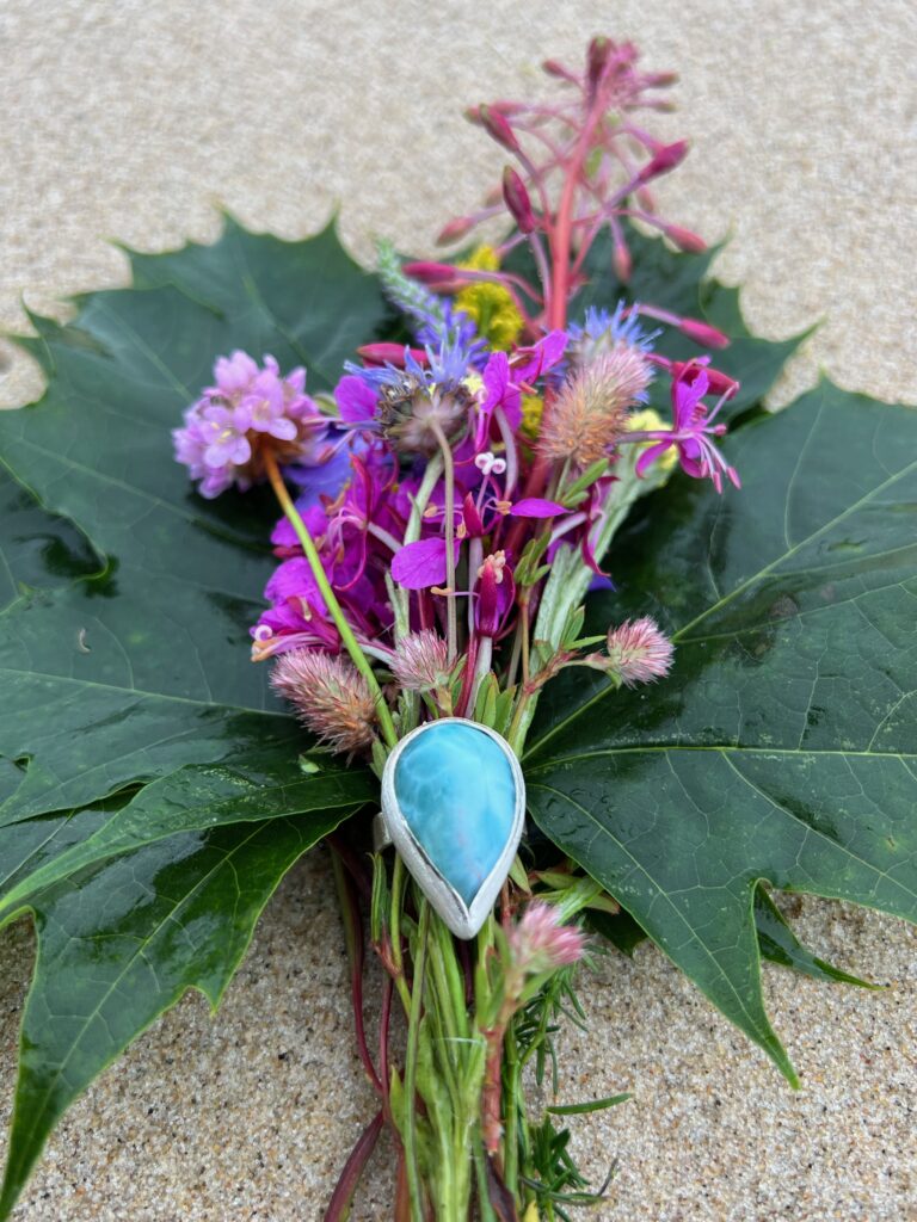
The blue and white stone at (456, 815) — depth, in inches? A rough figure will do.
7 in.

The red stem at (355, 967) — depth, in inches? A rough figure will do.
8 in.

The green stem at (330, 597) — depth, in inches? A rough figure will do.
7 in.

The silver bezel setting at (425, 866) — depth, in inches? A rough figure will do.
7 in.

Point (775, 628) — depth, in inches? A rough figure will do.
8 in.

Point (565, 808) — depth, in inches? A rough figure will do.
7 in.

